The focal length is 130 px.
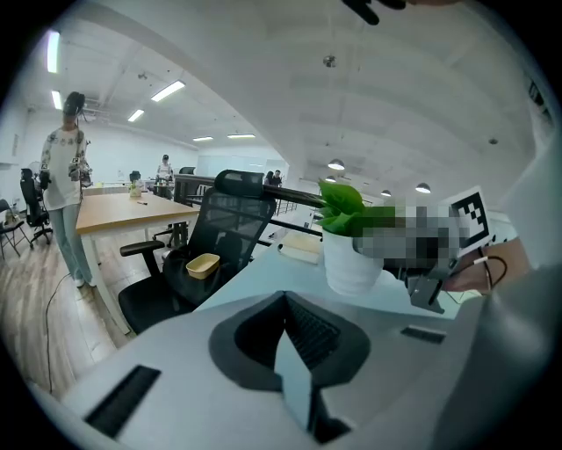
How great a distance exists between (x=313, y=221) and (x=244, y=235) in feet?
23.597

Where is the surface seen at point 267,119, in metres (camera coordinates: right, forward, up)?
(-0.287, 2.313, 2.195)

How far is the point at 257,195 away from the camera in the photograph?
738 mm

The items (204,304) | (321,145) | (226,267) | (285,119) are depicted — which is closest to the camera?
(204,304)

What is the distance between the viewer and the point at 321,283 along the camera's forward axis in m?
0.362

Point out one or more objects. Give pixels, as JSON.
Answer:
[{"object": "person", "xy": [68, 198]}, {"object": "wooden desk", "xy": [118, 210]}]

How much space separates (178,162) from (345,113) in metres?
7.169

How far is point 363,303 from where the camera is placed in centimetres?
29.0

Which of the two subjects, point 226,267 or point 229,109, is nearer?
point 226,267

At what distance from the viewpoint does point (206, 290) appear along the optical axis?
48.4 centimetres

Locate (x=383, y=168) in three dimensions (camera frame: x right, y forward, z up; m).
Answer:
(4.427, 4.644, 2.487)

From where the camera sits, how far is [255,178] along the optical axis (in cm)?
73.9

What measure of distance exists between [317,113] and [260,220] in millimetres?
4095

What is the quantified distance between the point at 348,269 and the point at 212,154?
7.632 metres

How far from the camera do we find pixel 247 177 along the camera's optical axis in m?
0.759

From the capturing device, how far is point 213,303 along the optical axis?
221 mm

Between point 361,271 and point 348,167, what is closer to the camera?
point 361,271

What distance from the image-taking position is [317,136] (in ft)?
13.746
